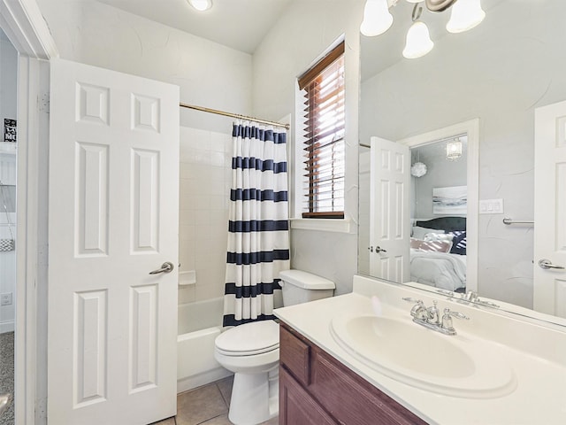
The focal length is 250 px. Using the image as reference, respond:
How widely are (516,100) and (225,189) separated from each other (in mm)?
2034

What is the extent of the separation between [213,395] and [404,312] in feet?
4.60

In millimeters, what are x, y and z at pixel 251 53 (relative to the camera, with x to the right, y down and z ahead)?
(-314, -1589, 2502)

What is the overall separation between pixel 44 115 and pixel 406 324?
1881 millimetres

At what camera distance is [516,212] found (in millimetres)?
780

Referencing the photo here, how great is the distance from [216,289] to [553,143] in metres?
2.30

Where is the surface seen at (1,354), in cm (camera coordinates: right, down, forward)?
(-217, 109, 192)

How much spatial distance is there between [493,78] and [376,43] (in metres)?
0.63

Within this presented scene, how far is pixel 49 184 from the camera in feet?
4.01

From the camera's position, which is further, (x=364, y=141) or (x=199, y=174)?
(x=199, y=174)

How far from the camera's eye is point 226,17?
6.68 ft

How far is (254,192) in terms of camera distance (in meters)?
1.79

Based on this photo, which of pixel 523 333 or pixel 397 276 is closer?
pixel 523 333

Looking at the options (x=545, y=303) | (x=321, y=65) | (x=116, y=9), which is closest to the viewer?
(x=545, y=303)

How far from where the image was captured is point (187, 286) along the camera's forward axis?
85.8 inches

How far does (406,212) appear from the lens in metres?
1.12

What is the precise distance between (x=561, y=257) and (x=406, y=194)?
52 cm

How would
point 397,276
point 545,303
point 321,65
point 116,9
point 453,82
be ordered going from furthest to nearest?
point 116,9 → point 321,65 → point 397,276 → point 453,82 → point 545,303

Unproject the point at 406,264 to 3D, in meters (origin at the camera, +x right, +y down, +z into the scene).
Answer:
(0.56, 0.23, 1.13)

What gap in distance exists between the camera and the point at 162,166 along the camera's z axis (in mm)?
1455

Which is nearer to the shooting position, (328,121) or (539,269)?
(539,269)

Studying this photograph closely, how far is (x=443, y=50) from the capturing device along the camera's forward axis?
98 cm

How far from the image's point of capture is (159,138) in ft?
4.75
